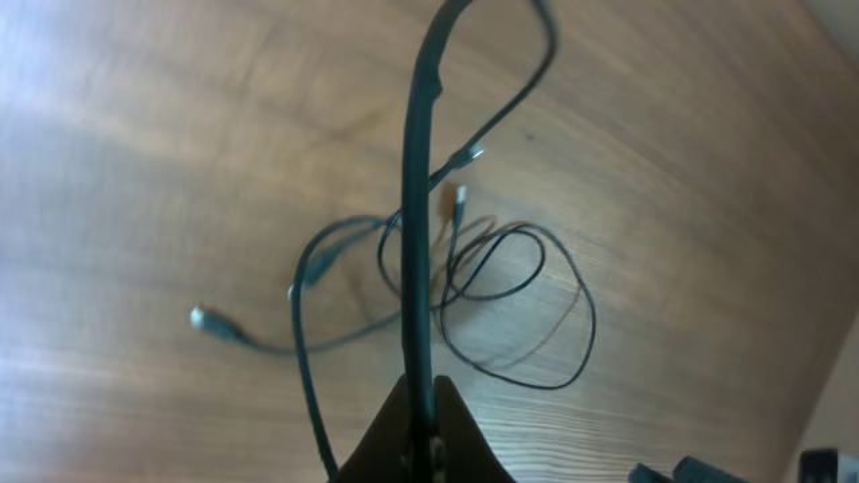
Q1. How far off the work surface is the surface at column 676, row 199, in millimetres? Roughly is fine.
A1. 0 mm

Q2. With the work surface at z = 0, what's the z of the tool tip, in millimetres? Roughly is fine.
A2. 235 mm

